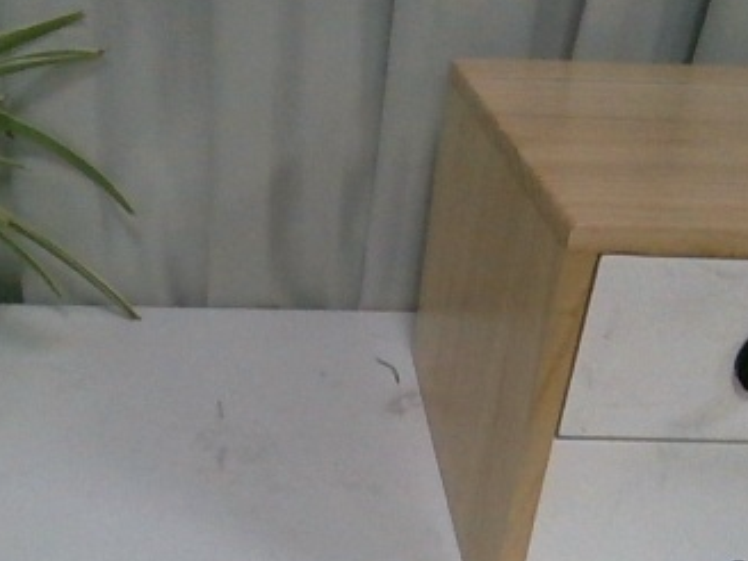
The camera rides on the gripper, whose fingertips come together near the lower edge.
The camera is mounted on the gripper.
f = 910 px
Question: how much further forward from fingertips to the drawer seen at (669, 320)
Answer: 8.7 in.

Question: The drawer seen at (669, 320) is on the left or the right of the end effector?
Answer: Right.

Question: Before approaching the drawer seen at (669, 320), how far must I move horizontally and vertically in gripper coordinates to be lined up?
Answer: 5.8 in right; 3.3 in down.

